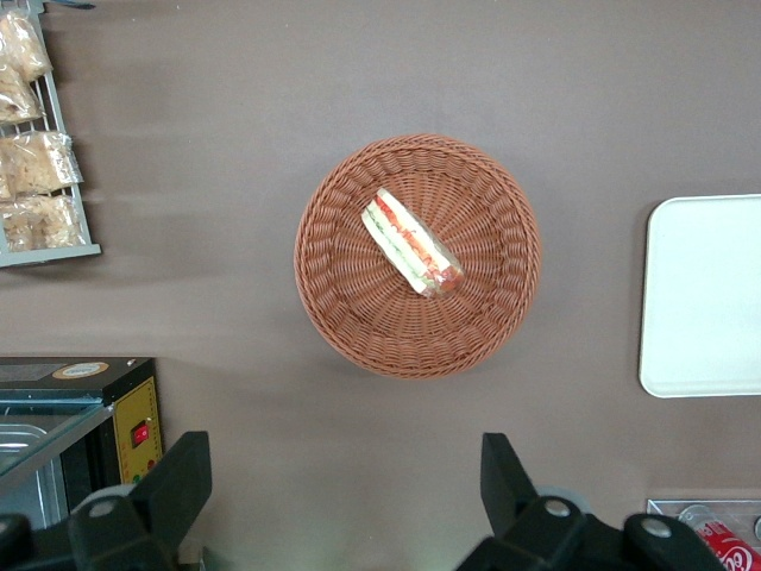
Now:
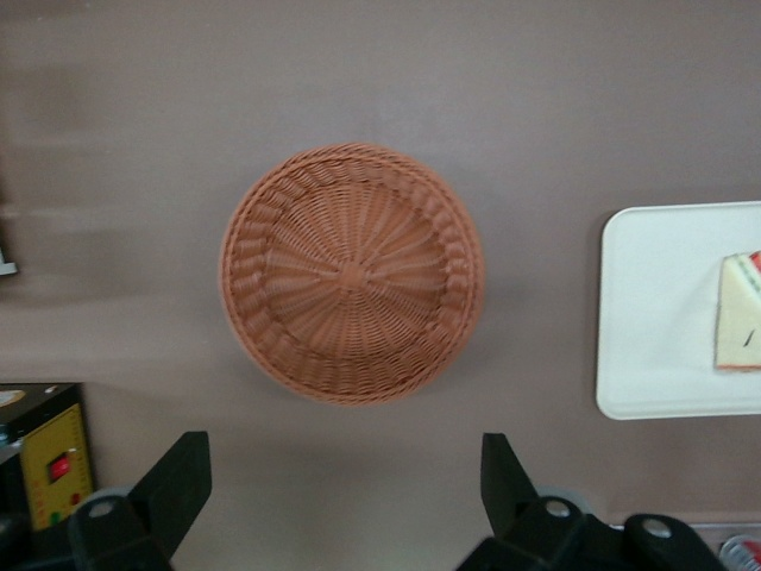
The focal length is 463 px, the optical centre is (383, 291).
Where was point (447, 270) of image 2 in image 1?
[504, 254]
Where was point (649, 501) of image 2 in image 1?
[688, 477]
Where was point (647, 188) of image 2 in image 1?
[692, 179]
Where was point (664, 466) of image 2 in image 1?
[702, 444]
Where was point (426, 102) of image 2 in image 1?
[487, 97]
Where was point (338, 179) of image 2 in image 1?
[404, 168]
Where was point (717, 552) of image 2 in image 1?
[752, 527]
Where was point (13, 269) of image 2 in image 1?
[98, 250]
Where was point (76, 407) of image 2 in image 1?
[152, 380]
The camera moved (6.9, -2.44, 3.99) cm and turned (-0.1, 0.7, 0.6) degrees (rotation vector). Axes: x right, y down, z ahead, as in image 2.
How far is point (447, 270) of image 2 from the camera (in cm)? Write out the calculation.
Same point in image 1: (504, 254)
Lens distortion: small
Corrected for the turn = (504, 254) rotated by (0.1, -0.7, -0.6) degrees = (498, 252)
Disparity in x = 498 - 447 = 51 px
Pixels from centre = 498 - 383 = 115 px
Depth = (focal length * move right - pixels from centre * move ahead) / disparity = (463 * 6.9 - 115 * 3.99) / 51 = (3194.7 - 458.85) / 51 = 2735.85 / 51 = 53.6 cm
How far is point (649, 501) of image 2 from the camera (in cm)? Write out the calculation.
Same point in image 1: (688, 477)
Lens distortion: small
Corrected for the turn = (688, 477) rotated by (0.1, -0.7, -0.6) degrees = (682, 471)
Disparity in x = 682 - 649 = 33 px
Pixels from centre = 682 - 383 = 299 px
Depth = (focal length * move right - pixels from centre * move ahead) / disparity = (463 * 6.9 - 299 * 3.99) / 33 = (3194.7 - 1193.01) / 33 = 2001.69 / 33 = 60.7 cm
